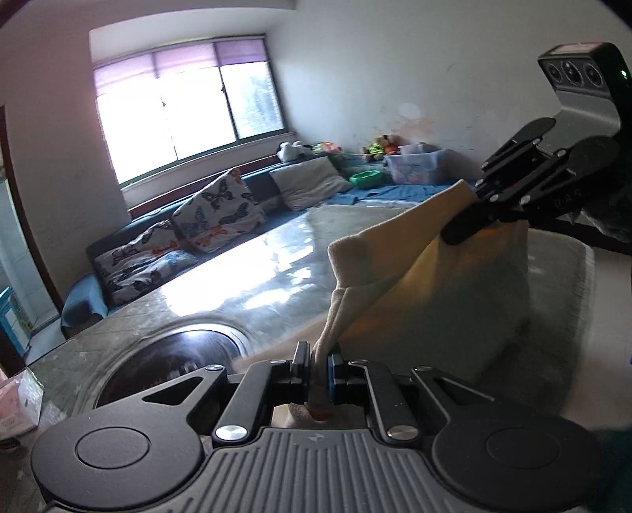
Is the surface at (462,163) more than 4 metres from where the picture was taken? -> no
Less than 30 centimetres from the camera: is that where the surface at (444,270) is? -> yes
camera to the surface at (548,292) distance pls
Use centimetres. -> 27.1 centimetres
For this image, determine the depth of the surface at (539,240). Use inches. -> 14.9 inches
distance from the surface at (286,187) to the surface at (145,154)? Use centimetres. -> 145.9 centimetres
